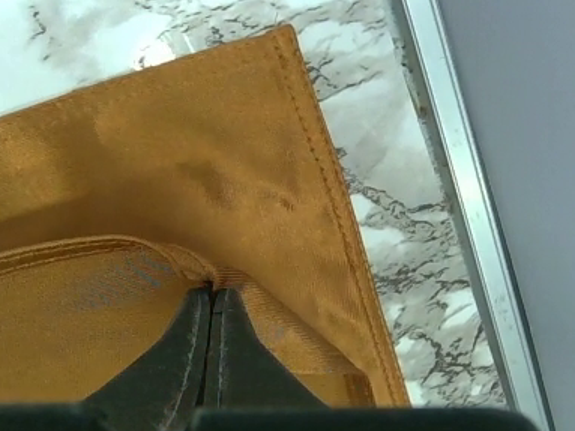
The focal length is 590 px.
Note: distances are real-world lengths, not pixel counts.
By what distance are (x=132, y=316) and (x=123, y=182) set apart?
0.139 feet

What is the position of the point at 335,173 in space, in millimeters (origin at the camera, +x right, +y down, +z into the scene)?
(15, -14, 195)

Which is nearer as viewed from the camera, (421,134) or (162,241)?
(162,241)

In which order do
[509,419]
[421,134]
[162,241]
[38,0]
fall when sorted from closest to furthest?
[509,419], [38,0], [162,241], [421,134]

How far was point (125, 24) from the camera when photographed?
164 millimetres

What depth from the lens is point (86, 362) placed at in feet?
0.59

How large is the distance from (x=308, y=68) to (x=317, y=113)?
14mm

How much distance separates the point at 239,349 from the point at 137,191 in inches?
3.44

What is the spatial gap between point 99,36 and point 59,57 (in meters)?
0.01

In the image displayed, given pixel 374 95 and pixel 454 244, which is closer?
pixel 374 95

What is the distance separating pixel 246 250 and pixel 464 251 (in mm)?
84

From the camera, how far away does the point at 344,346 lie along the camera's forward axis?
211 mm

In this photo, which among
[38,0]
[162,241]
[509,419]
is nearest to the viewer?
[509,419]

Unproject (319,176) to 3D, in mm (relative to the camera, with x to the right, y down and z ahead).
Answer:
(10, -13, 193)

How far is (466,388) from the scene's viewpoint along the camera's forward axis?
0.772 feet

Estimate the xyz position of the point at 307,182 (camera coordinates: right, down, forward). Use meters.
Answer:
(0.006, -0.011, 0.192)

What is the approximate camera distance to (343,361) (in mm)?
212

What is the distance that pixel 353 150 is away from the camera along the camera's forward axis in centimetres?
19.6

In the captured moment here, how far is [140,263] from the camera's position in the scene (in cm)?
17.8

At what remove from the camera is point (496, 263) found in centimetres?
22.8

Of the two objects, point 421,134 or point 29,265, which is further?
point 421,134

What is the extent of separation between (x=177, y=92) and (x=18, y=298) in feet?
0.25

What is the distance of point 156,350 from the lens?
101mm
